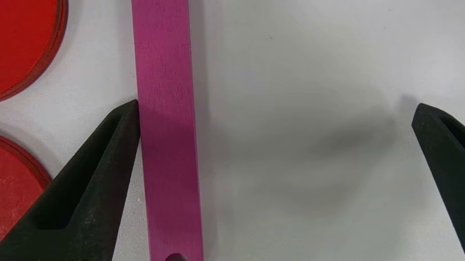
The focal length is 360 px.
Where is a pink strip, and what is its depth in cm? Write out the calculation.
Position in the image: (165, 110)
Edges: (139, 111), (194, 108)
Apparent size = sqrt((194 - 139)**2 + (111 - 108)**2) = 55 px
Actual size ~ 1.7 cm
Distance = focal length * actual size / apparent size = 360 * 1.7 / 55 = 11.1 cm
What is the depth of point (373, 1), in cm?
13.0
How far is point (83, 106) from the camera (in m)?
0.12
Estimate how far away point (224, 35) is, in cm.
12.7
